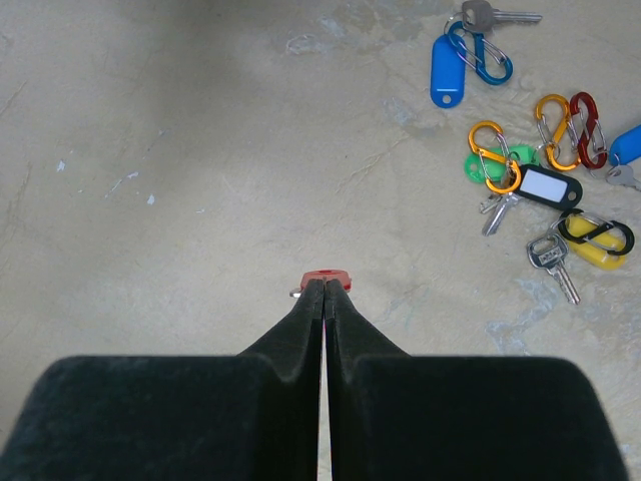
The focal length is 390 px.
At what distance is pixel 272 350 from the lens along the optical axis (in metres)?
0.081

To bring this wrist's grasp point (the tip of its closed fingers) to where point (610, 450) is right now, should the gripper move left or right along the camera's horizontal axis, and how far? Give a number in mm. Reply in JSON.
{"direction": "right", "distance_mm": 23}

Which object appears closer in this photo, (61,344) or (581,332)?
(581,332)

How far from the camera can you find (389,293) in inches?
10.83

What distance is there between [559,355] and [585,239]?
0.269 ft

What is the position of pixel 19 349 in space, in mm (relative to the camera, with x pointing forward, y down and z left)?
(292, 78, 232)

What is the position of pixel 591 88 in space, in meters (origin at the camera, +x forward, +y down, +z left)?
(0.259, -0.105, -0.176)

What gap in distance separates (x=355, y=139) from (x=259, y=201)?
0.079 metres

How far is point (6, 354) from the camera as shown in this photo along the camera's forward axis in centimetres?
29.3

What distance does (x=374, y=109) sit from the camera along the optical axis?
0.268m

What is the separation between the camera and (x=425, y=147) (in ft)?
0.877

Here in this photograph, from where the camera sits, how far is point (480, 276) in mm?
271

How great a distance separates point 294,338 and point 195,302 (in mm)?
214

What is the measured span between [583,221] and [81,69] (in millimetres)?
363

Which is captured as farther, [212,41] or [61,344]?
[61,344]

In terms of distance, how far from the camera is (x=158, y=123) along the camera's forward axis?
0.276 metres

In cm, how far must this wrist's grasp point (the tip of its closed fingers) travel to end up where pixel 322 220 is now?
12.9

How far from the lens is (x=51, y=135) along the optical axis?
28.1 cm

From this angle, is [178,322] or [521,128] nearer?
[521,128]

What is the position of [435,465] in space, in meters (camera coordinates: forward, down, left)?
(0.029, 0.016, -0.008)

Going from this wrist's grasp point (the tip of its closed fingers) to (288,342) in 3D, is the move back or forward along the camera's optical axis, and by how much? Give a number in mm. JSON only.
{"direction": "back", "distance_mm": 63}

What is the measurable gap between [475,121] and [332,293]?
196 mm

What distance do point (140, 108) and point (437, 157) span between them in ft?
0.690

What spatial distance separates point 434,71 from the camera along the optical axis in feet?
0.860

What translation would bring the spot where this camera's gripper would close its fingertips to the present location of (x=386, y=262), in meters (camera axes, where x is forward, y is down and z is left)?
(0.124, -0.004, -0.042)
